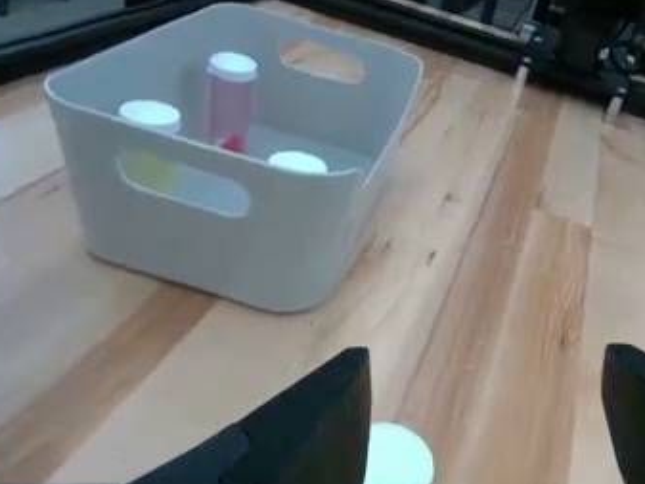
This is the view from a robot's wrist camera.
depth of pixel (280, 138) = 45.9 cm
pixel (561, 404) depth estimate = 28.3 cm
estimated depth of pixel (333, 264) = 30.3 cm
distance between pixel (489, 437) and pixel (381, 374) = 5.7 cm
pixel (504, 414) z distance from camera = 27.5 cm
pixel (575, 331) distance from viewpoint = 33.0 cm
pixel (489, 437) range from camera = 26.3 cm
